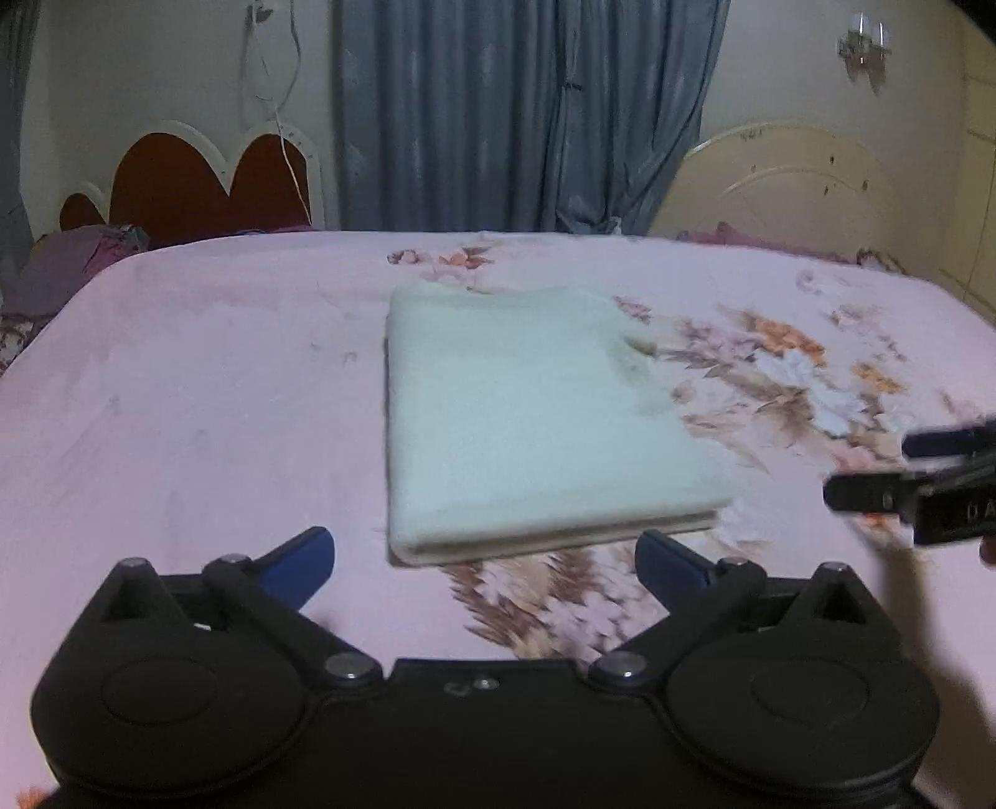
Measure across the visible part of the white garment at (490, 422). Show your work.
True size: about 19.3 cm
Opposite edges: (388, 423), (680, 421)
Apparent size = sqrt((680 - 388)^2 + (423 - 421)^2) = 292 px
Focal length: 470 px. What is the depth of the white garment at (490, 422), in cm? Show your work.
Depth = focal length * true size / apparent size = 470 * 19.3 / 292 = 31.1 cm
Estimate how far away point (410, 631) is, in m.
0.184
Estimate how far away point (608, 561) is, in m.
0.212
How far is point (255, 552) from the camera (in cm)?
21.0
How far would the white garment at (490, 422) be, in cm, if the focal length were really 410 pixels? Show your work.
Depth = focal length * true size / apparent size = 410 * 19.3 / 292 = 27.1 cm
